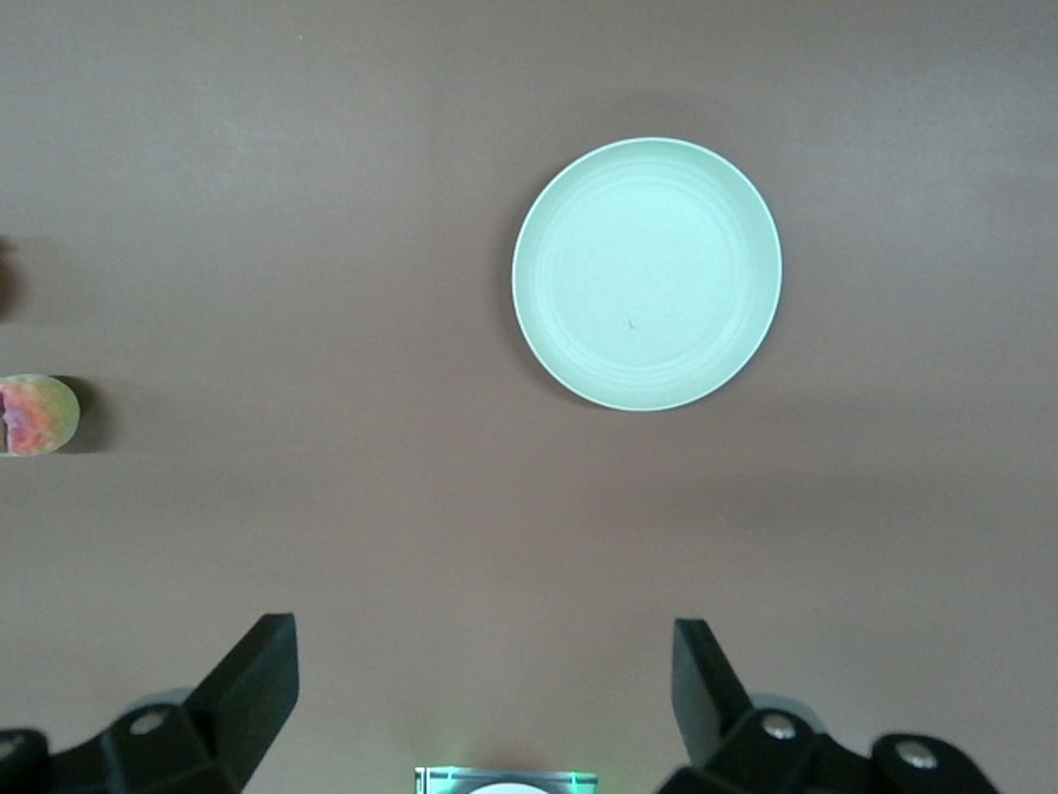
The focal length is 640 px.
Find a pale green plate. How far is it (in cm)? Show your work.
Position in the image: (648, 260)
Edges: (647, 139), (647, 409)
Apparent span = 409 - 139 = 270 px
Real span: about 22.2 cm
Distance from the camera = focal length * real span / apparent span = 640 * 22.2 / 270 = 52.6 cm
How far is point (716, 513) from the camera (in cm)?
59.7
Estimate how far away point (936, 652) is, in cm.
62.7
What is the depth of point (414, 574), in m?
0.61
